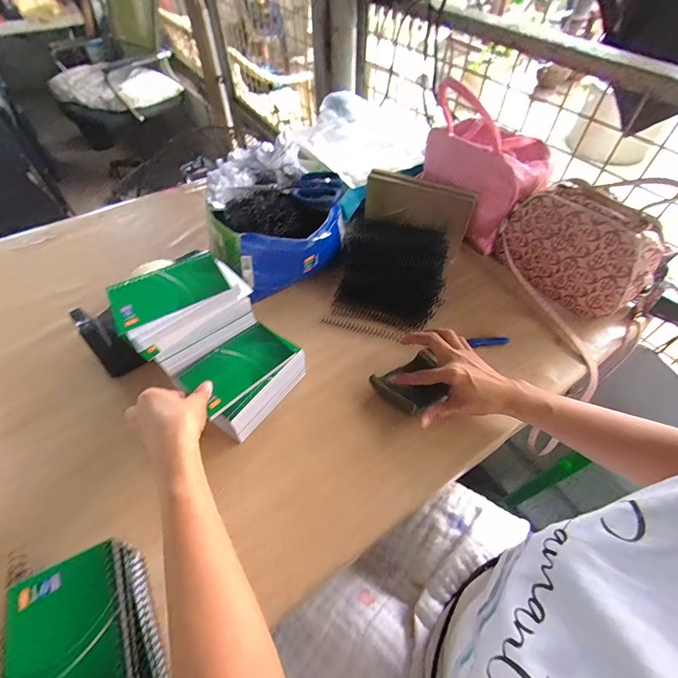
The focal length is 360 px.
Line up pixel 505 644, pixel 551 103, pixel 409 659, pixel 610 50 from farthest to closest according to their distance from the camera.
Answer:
pixel 551 103 > pixel 610 50 > pixel 409 659 > pixel 505 644

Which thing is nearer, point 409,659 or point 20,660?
point 20,660

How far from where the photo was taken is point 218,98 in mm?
1967

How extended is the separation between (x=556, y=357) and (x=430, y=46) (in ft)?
2.30

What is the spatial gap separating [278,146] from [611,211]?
1.740 ft

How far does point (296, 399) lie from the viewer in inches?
19.79

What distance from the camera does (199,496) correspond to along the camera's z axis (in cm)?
30.3

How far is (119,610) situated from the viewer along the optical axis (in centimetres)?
29.1

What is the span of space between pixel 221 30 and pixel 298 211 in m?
1.65

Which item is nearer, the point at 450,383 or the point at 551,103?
the point at 450,383

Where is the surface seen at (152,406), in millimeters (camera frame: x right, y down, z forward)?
(-188, 69, 360)

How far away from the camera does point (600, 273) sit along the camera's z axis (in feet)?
1.80

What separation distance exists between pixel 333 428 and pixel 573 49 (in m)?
0.71

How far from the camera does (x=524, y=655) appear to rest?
0.21 meters

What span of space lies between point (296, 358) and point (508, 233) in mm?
446

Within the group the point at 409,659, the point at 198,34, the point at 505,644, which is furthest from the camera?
the point at 198,34

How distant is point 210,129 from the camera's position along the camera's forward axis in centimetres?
244.8

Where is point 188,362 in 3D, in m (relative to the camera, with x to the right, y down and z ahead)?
(-0.193, 0.030, 0.459)

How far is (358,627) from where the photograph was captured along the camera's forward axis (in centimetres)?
48.1

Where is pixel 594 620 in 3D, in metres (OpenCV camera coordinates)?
(0.142, 0.156, 0.198)

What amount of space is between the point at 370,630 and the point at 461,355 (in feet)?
1.26

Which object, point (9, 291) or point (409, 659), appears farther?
point (9, 291)

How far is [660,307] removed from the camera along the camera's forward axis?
0.60 m
